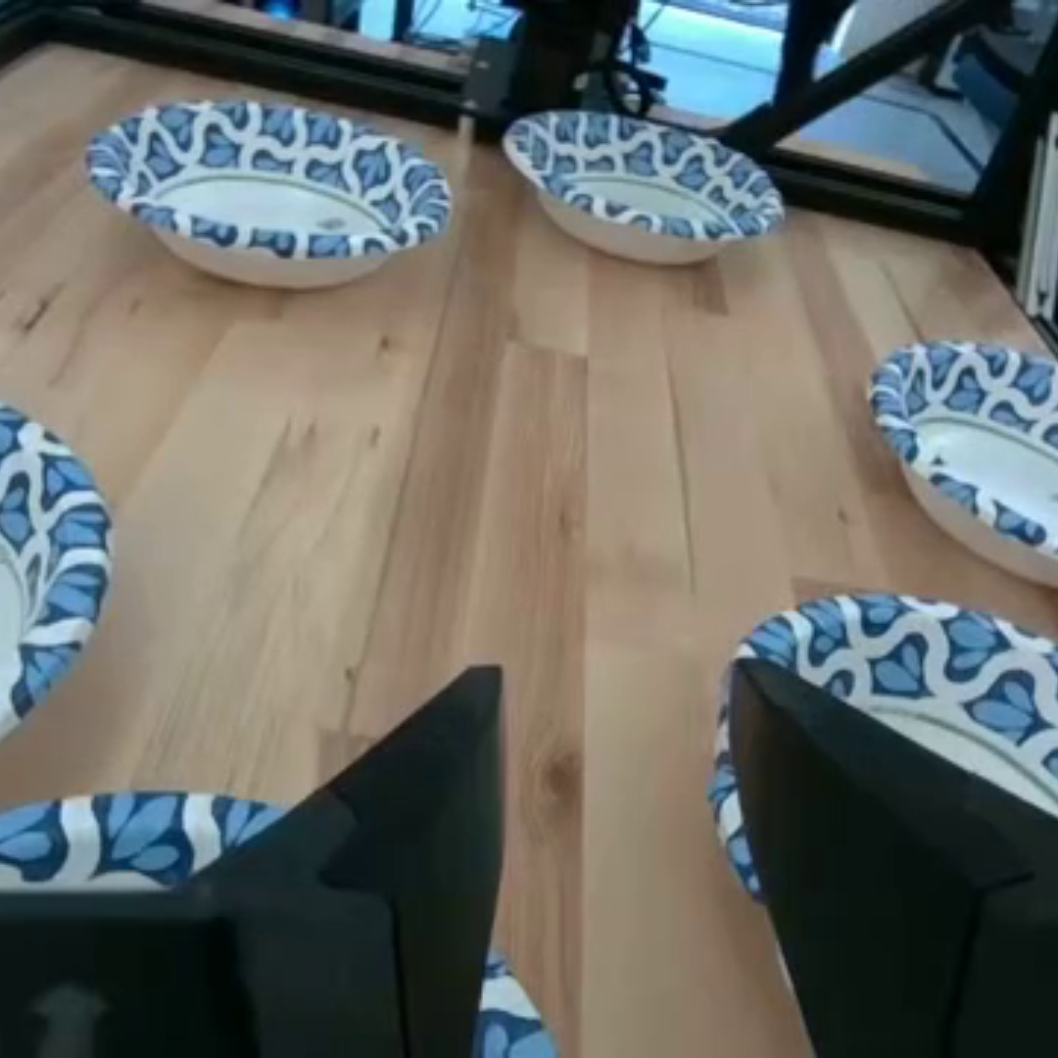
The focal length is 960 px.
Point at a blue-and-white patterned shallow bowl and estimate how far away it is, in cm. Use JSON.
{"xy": [286, 195], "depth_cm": 55.6}
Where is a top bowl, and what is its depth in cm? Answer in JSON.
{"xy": [671, 171], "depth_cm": 67.4}
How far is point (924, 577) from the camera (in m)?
0.415
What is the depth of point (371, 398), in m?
0.433
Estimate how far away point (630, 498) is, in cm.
41.5
